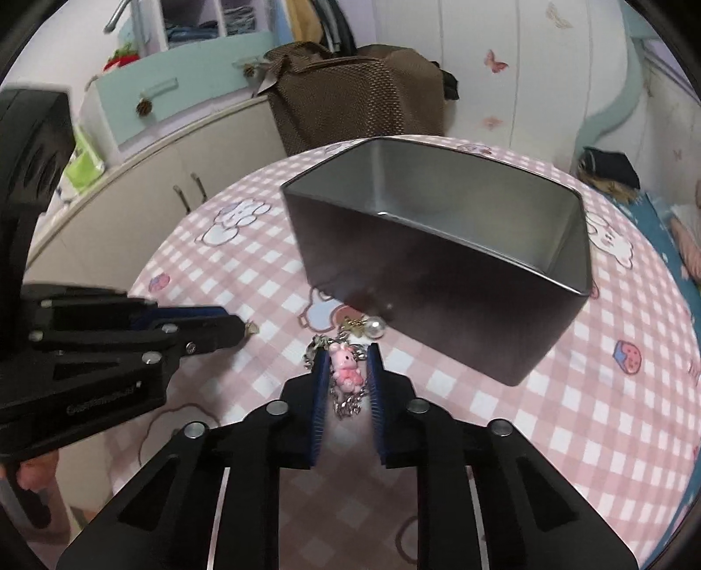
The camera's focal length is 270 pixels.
> From where this photo was taken, how far away is the pink bunny charm at (345,366)?
Roughly 12.1 cm
> Is it point (149,178) or point (383,241) that's farther from the camera?
Point (149,178)
> Point (401,242) and point (522,102): which of them is farther from the lens?
Point (522,102)
> Can you tell how far point (348,507) is from the camera?
Roughly 8.7 cm
> Is point (299,278) nearer the camera than point (561,207) is?
No
> The pink bunny charm at (345,366) from point (299,278), distance?
Roughly 8.1 cm
